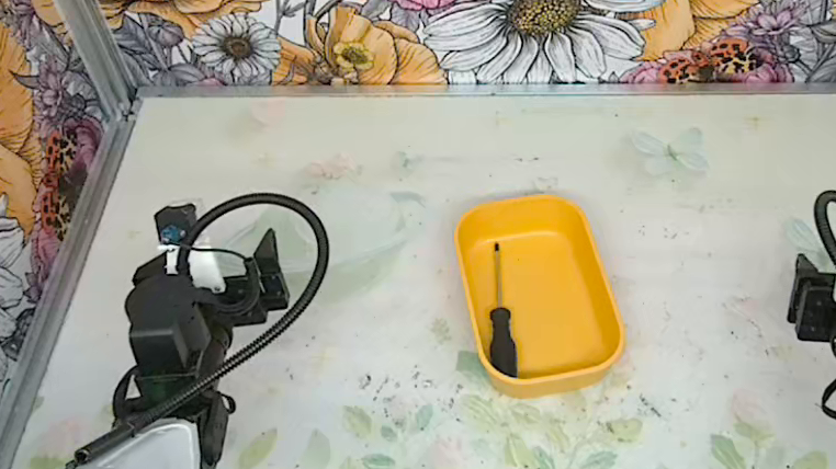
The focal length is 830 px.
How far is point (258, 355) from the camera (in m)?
0.67
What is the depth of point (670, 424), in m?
0.92
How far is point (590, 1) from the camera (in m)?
1.17
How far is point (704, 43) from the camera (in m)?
1.22
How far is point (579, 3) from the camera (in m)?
1.17
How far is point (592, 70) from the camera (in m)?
1.26
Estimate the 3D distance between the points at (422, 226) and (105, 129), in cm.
53.1
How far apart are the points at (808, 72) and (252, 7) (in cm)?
82.9
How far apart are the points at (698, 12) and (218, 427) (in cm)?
83.3
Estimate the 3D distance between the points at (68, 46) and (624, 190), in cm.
78.4
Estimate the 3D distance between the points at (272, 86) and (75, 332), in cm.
46.5
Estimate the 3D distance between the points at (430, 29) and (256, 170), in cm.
31.6
